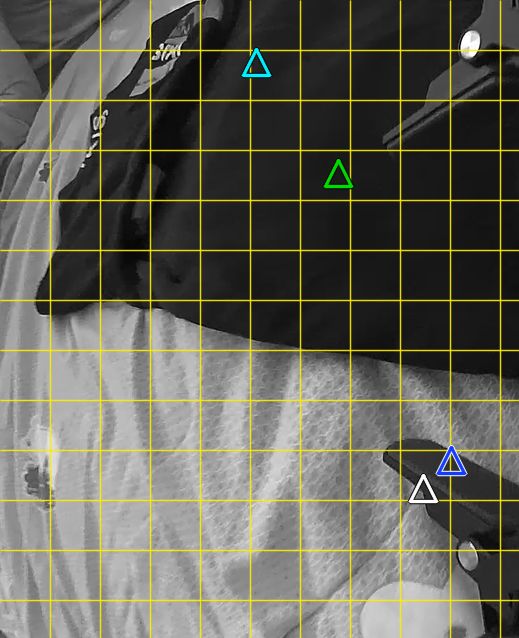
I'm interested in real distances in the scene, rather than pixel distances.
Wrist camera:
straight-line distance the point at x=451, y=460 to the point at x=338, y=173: 0.125 metres
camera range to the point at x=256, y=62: 0.231 metres
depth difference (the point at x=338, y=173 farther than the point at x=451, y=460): 0.069 metres
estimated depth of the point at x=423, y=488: 0.086 metres
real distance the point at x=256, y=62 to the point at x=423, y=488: 0.271 metres
